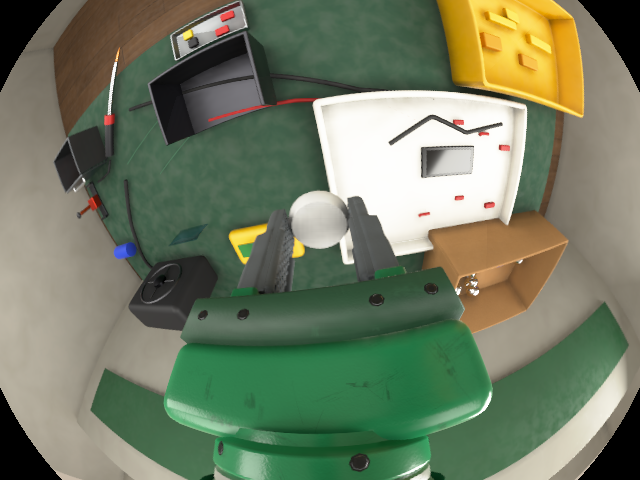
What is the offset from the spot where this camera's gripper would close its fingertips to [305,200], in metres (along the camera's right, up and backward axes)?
(-0.009, 0.011, 0.016)

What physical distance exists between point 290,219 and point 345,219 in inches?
1.47

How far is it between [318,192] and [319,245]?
0.127 feet

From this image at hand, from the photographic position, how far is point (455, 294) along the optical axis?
0.177 feet

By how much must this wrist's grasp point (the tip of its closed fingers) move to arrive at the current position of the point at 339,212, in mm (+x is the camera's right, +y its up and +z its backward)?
(13, 3, 14)

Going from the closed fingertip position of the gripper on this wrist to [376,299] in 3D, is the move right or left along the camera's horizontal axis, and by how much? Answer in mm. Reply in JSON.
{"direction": "right", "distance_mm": 17}

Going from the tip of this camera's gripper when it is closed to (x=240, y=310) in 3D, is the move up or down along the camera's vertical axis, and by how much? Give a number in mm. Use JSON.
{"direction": "down", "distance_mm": 39}

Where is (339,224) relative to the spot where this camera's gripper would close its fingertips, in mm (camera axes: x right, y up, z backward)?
(14, -4, 9)

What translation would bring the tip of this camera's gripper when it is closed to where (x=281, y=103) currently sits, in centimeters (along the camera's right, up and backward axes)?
(-8.8, 29.8, -25.9)

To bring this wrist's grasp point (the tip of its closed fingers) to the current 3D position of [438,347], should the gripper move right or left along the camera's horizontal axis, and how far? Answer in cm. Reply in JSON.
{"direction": "right", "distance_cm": 3.0}

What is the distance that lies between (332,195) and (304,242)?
0.039 metres

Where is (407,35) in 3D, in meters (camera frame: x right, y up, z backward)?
(0.206, 0.481, -0.302)

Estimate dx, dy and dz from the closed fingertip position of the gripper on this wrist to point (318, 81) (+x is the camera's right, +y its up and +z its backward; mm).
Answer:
(-3, 338, -229)

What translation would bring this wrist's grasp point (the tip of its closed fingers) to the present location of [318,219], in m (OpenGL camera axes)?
(-0.001, -0.001, 0.012)

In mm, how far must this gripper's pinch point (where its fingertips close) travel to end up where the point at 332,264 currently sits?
571

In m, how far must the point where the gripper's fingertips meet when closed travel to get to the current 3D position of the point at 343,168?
0.398

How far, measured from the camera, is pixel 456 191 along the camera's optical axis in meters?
0.536

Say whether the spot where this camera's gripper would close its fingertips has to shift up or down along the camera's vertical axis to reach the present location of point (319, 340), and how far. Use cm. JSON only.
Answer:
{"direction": "down", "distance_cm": 4.2}

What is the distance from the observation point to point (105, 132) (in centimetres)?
35.8

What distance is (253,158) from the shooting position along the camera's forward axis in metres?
0.499
